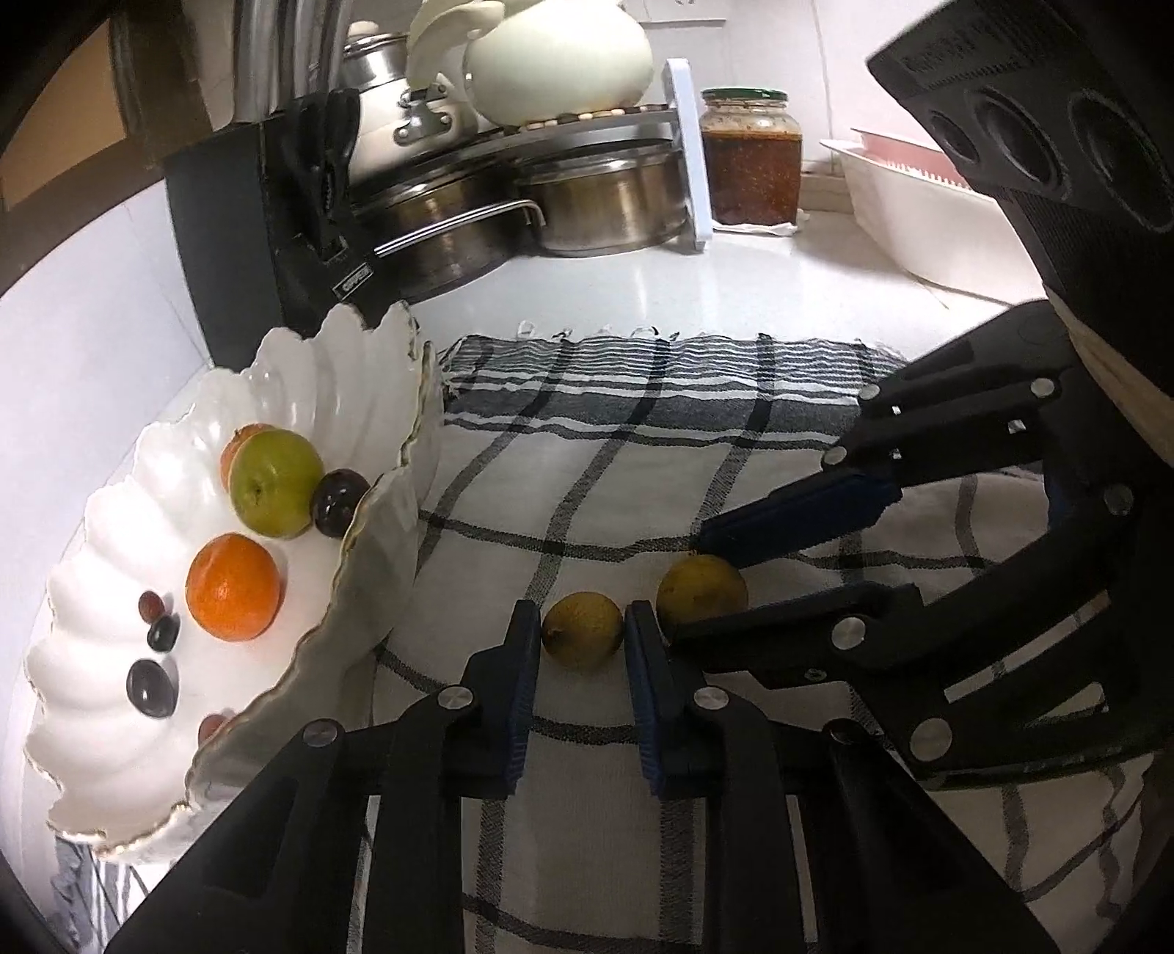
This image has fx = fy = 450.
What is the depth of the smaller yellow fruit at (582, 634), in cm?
12.8
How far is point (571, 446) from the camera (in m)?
0.195
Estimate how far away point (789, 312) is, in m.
0.244
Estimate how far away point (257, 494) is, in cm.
15.4
